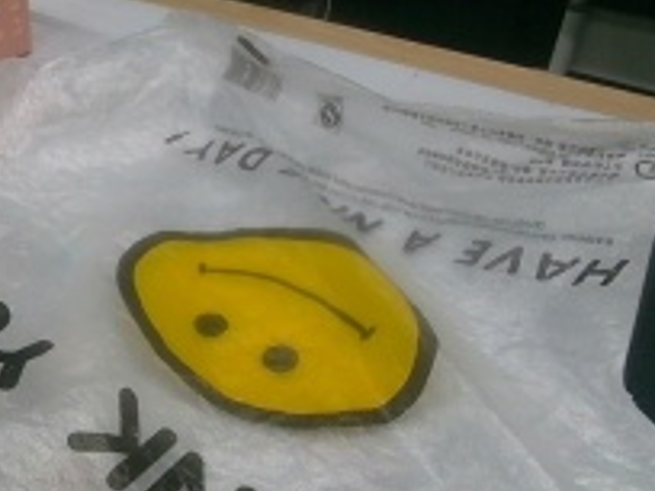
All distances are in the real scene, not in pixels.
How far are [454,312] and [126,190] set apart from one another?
5.87 inches

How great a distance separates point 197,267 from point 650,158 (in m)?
0.187

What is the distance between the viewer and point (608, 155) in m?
0.304

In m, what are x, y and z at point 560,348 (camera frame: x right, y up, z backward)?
(0.078, -0.035, -0.251)

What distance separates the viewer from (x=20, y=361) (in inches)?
8.42

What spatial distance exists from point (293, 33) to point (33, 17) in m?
0.192

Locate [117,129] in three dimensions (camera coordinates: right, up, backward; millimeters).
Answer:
(-111, 61, -354)

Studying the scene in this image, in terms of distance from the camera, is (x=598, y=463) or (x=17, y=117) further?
(x=17, y=117)

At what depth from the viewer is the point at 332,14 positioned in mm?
1975

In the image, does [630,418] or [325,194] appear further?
[325,194]

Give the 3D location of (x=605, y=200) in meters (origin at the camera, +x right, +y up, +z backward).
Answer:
(0.109, 0.018, -0.296)

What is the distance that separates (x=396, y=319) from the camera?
25.3cm

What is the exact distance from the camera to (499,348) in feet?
0.815

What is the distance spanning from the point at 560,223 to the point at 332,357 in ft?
0.385

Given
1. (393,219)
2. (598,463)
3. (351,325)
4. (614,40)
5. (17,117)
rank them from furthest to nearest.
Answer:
(614,40)
(17,117)
(393,219)
(351,325)
(598,463)

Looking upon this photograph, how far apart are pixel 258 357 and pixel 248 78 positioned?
0.186m

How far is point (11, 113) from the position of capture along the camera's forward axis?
356 mm

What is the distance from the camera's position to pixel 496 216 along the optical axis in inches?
11.82

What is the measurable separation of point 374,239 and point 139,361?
111 mm

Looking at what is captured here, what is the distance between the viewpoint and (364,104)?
336 mm

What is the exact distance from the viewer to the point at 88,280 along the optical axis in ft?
0.829

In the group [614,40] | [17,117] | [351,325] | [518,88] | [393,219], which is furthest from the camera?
[614,40]
